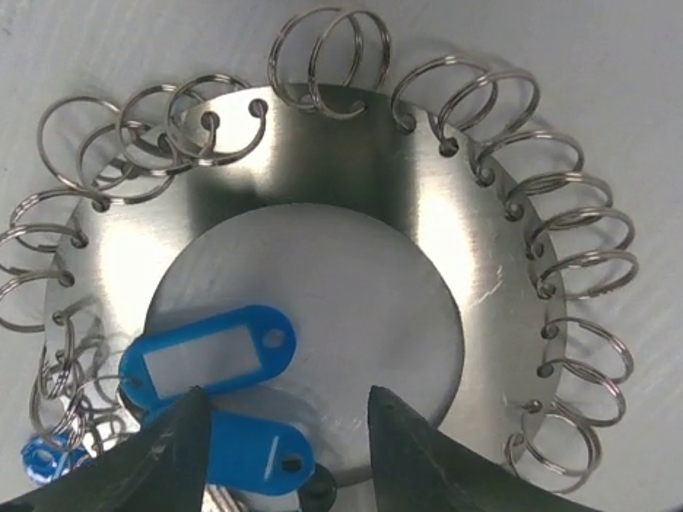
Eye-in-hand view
Query: Measure the blue-tagged key near [235, 349] for me, longest side.
Result: roughly 50 millimeters
Query: The blue-tagged key near [235, 349] width?
Result: roughly 21 millimeters
Query: What is the distance between the camera and the blue-tagged key near [235, 349]?
Result: roughly 152 millimeters
